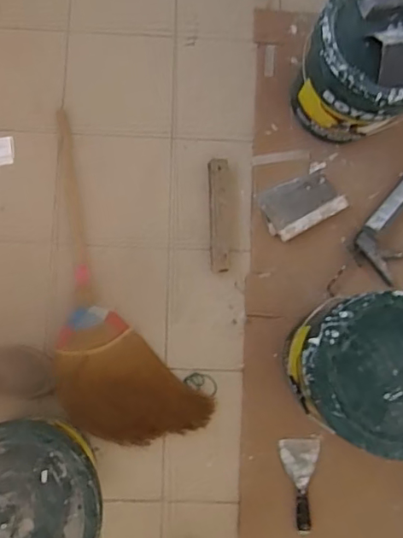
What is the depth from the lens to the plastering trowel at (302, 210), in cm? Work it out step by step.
Edges: (270, 233), (344, 195)
Actual size across the line of sight: about 22.6 cm
Apparent size = sqrt((344 - 270)^2 + (233 - 195)^2) = 83 px
Focal length: about 530 px
Distance from the camera = focal length * actual size / apparent size = 530 * 22.6 / 83 = 144.3 cm
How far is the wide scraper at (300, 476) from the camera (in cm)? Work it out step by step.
Edges: (300, 438), (300, 533)
Actual size across the line of sight: about 23.3 cm
Apparent size = 533 - 438 = 95 px
Distance from the camera = focal length * actual size / apparent size = 530 * 23.3 / 95 = 130.0 cm
